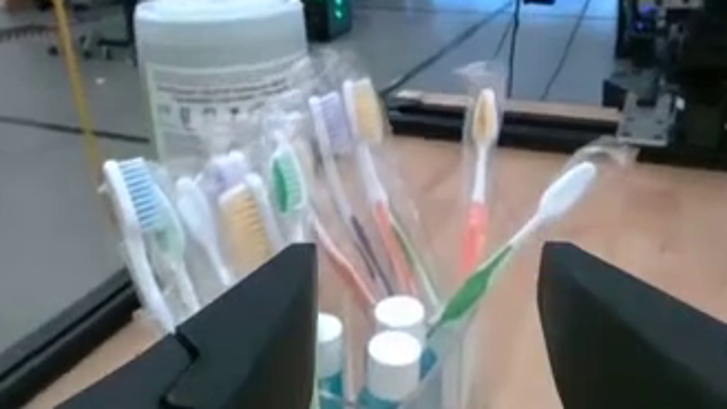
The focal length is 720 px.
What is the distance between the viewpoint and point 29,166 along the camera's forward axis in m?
3.136

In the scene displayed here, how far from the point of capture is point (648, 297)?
86 millimetres

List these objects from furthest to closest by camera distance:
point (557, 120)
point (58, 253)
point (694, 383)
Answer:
1. point (58, 253)
2. point (557, 120)
3. point (694, 383)

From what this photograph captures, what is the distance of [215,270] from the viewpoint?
294mm

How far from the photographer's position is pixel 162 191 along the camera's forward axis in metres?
0.282

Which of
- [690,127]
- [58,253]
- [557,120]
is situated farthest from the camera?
[58,253]

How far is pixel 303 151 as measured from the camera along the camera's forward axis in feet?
1.132

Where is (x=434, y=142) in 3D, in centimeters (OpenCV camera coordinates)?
(8.0, -7.1, 80.9)

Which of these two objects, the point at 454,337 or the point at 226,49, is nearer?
the point at 454,337

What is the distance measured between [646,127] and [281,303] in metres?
0.750

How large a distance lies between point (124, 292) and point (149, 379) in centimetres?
46.2

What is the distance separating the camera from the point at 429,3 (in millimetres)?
5265

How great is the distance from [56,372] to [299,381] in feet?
1.334

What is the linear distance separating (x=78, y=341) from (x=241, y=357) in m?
0.431

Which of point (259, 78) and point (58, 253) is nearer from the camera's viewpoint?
point (259, 78)

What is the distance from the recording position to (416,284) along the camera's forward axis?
383 millimetres

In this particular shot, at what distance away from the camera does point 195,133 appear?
1.395 ft

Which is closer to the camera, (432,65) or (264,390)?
(264,390)

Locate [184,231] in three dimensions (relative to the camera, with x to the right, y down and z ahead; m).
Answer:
(-0.071, 0.010, 0.285)

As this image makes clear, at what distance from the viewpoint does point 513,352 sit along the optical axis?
1.505 feet

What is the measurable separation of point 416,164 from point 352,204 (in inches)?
15.66

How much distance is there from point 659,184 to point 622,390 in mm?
659

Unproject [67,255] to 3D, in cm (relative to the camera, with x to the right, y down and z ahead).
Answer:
(-97.9, 16.5, 237.8)
